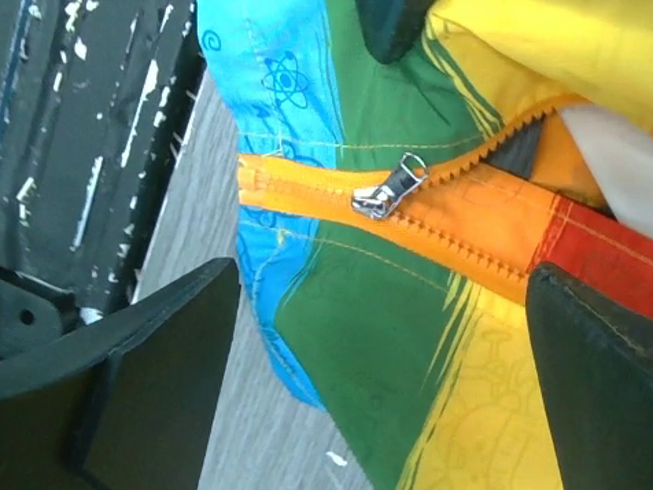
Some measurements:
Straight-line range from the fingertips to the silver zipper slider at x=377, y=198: 0.038 meters.
